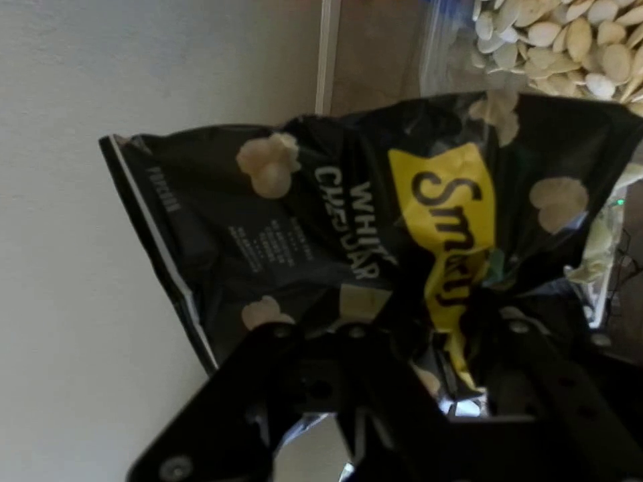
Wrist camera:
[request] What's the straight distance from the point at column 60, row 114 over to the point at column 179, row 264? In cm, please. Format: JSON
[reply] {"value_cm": 51.4}
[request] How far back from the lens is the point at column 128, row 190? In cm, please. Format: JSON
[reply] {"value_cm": 13.6}
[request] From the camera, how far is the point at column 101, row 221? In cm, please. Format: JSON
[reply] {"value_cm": 69.9}
